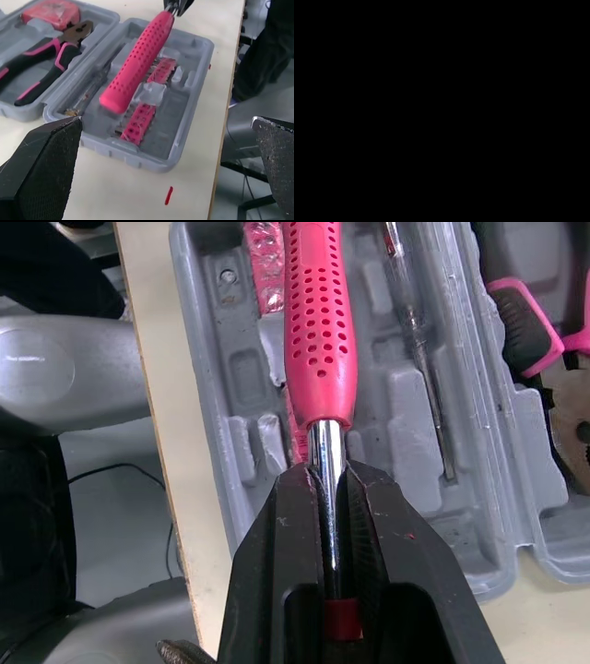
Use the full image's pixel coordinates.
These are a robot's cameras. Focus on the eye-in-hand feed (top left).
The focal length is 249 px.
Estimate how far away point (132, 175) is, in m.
0.196
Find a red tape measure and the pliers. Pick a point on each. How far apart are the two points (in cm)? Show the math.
Red tape measure: at (49, 12), depth ≈ 31.1 cm
Pliers: at (20, 66), depth ≈ 24.2 cm
Difference across the image ≈ 7.8 cm
Depth difference = 31.1 − 24.2 = 6.9 cm
Distance = √(difference across the image² + depth difference²) = √(7.8² + 6.9²) = 10.4 cm
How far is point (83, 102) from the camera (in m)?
0.229
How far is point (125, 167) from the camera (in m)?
0.200
